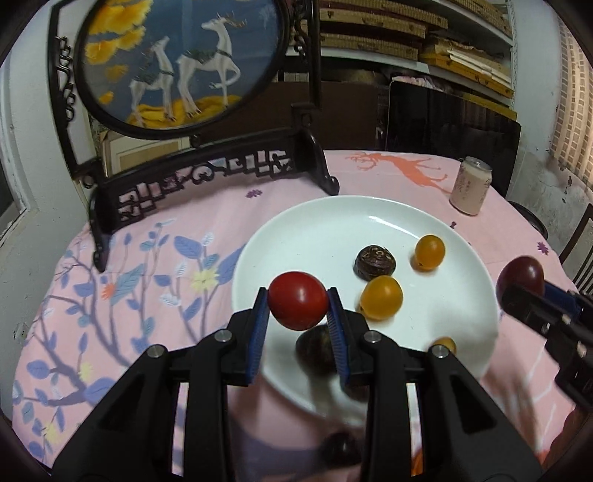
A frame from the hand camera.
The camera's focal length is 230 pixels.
<question>open gripper how much for the red tomato in mm?</question>
<answer>around 30 millimetres</answer>
<question>What's the depth of the red tomato in this frame in mm?</question>
<answer>around 103 millimetres</answer>
<question>Check which of the black carved stand and the white plate is farther from the camera.</question>
<answer>the black carved stand</answer>
